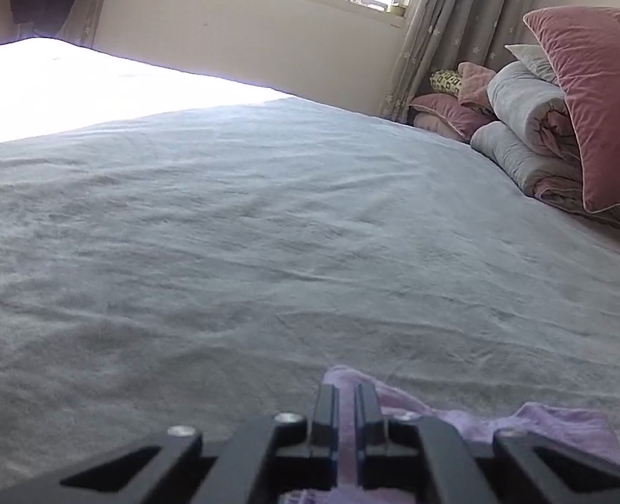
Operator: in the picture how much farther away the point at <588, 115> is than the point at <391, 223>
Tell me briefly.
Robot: 37cm farther.
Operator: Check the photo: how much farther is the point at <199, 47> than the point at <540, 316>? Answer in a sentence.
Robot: Depth difference is 193cm.
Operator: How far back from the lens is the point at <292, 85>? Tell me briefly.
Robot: Somewhere near 247cm.
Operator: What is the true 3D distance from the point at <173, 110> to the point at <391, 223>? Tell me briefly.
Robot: Just about 49cm.
